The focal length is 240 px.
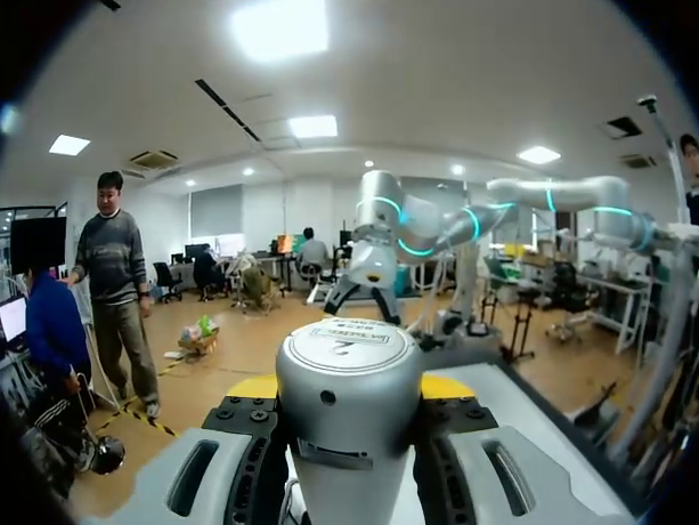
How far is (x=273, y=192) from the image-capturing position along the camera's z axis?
4.786 meters

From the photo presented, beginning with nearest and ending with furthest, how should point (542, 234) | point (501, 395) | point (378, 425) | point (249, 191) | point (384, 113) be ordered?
point (378, 425) < point (501, 395) < point (384, 113) < point (542, 234) < point (249, 191)

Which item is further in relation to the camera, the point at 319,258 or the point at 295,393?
the point at 319,258

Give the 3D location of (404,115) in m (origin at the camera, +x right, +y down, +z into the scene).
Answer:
(0.671, -1.846, 2.576)

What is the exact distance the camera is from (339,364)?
6.4 centimetres

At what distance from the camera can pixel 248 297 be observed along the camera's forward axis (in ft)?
12.024

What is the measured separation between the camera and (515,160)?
3431 mm

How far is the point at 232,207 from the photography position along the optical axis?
4.742m

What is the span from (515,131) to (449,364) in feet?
11.277

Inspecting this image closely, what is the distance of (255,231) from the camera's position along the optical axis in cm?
483.3

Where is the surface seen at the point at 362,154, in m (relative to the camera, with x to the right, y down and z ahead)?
(0.206, -1.846, 3.846)

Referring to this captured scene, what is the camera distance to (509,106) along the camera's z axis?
186.1 cm

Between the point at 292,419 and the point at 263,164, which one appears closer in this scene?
the point at 292,419

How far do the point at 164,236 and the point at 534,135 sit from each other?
705.6cm

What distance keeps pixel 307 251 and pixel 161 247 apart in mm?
3418

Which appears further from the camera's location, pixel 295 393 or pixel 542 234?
pixel 542 234

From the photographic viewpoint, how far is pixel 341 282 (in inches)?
17.88

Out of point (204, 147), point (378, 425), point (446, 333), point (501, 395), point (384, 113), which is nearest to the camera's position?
point (378, 425)

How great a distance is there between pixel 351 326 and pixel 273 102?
2.804 metres

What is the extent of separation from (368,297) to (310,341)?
1.442 m

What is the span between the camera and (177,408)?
1.196 metres

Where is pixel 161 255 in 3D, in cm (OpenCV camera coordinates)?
(-412.5, -21.2, 412.2)

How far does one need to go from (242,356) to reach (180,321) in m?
1.709
